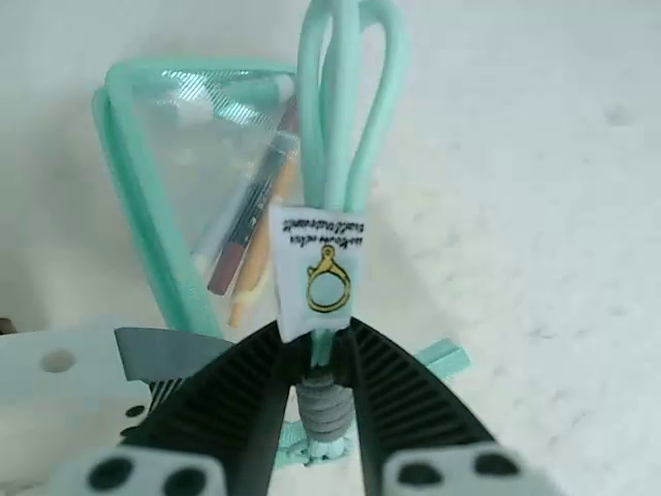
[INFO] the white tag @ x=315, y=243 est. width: 0.022m
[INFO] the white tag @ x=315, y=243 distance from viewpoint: 0.114m
